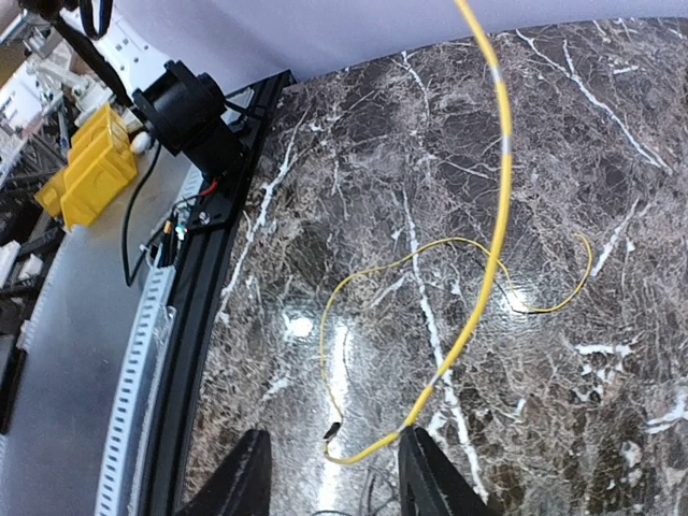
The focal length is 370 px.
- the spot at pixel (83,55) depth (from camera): 48.6cm
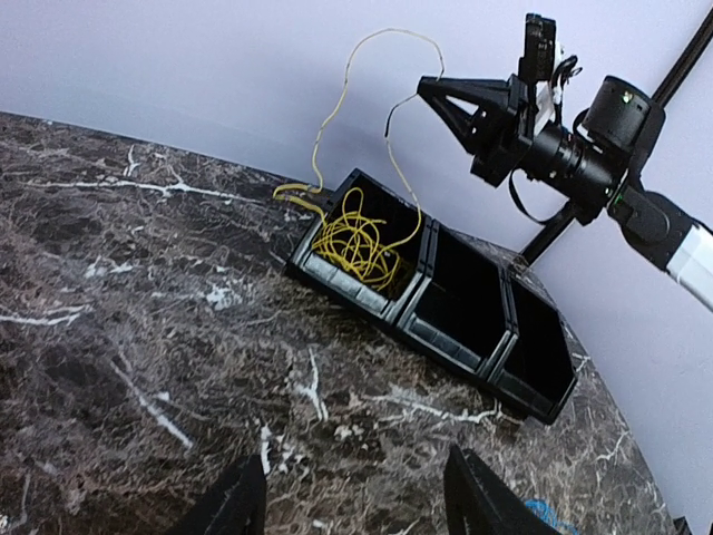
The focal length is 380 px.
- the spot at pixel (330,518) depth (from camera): 23.3cm
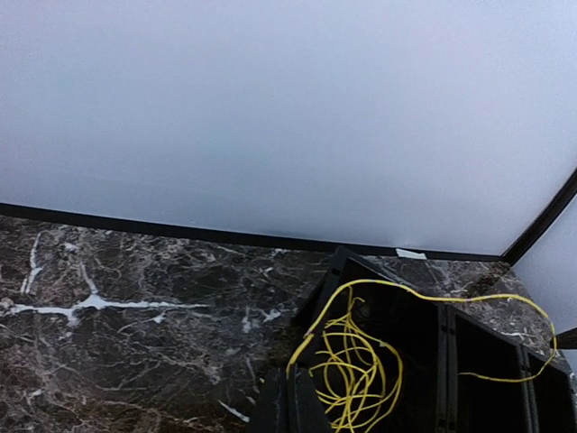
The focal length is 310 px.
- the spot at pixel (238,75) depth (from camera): 24.5cm
